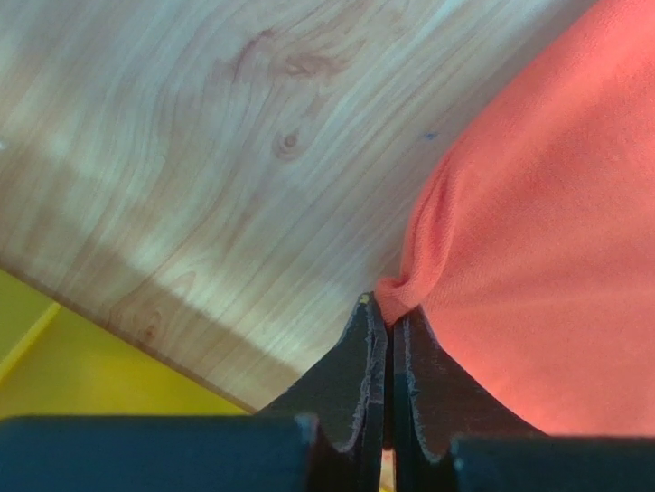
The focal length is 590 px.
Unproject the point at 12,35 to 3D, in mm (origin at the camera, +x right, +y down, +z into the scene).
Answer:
(-69, -46, 137)

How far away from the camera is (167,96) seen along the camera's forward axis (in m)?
0.139

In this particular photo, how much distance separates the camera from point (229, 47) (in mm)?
131

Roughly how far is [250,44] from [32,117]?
5.7 centimetres

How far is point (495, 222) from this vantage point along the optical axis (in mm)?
140

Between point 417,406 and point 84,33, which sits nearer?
point 417,406

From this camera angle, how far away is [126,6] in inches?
5.11

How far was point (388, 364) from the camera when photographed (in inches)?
4.01

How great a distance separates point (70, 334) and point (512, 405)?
0.422 feet

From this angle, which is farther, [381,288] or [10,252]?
[10,252]

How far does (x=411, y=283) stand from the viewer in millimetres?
143

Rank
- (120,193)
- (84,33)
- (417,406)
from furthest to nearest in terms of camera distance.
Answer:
(120,193), (84,33), (417,406)

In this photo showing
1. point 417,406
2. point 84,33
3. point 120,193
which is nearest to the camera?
point 417,406

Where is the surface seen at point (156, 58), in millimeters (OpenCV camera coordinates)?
(-38, -42, 135)

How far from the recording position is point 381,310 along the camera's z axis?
13.0 cm

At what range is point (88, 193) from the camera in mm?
156

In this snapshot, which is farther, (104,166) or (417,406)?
(104,166)

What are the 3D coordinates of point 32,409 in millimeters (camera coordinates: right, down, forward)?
(-67, 38, 143)

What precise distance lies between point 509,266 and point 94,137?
0.107 meters

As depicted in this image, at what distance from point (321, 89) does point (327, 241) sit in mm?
40

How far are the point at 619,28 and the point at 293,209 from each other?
85mm

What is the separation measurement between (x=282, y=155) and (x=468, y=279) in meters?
0.056

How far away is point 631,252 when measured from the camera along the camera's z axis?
0.465 feet
